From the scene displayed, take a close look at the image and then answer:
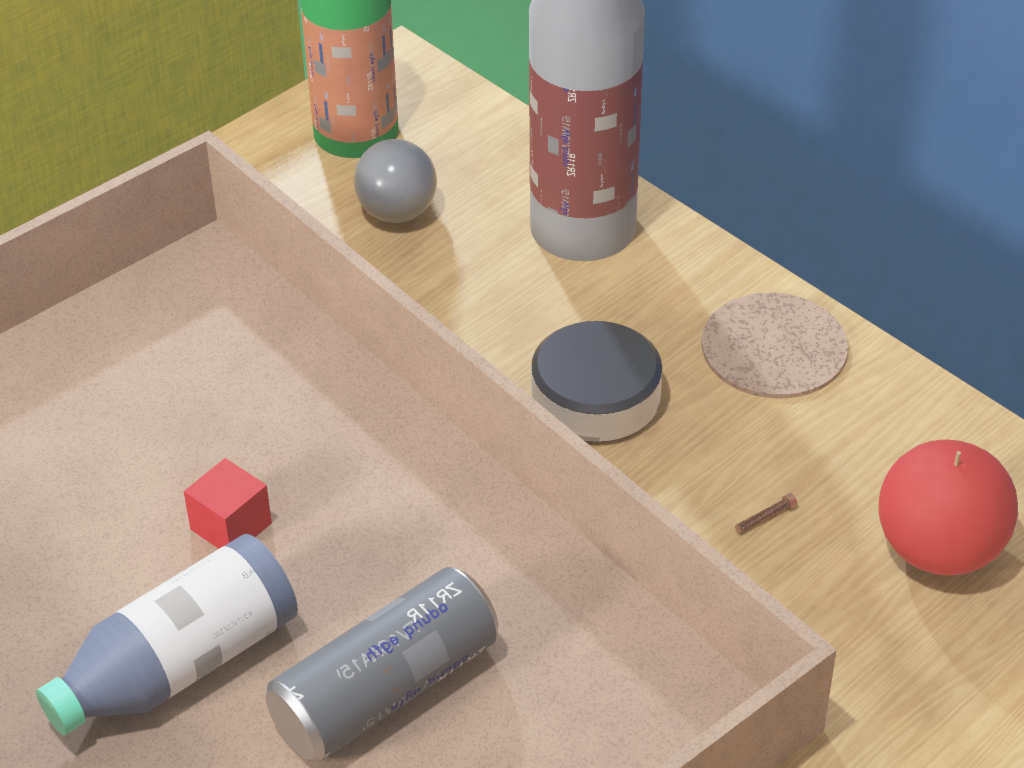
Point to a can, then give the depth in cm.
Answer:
(598, 379), 138.7 cm

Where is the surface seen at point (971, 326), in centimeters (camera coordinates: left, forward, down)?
(-37.6, 176.6, -4.7)

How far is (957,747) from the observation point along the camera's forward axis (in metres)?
1.23

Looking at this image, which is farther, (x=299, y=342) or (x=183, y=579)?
(x=299, y=342)

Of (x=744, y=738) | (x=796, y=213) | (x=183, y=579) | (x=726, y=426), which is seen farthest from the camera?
(x=796, y=213)

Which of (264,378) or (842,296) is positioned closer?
(264,378)

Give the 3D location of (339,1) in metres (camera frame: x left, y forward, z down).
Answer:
(0.120, 1.503, -0.266)

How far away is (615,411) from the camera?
1.37m

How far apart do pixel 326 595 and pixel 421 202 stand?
338mm

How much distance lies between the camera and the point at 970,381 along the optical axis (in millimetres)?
1802

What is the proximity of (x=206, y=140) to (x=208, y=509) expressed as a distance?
31.1 cm

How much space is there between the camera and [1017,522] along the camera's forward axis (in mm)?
1345

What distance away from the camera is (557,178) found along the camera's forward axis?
147.1 centimetres

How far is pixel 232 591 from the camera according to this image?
1.24 metres

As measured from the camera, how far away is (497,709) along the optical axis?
1.25 m

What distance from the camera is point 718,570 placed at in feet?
4.02

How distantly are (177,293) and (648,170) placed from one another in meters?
0.62

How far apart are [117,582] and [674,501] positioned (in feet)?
1.14
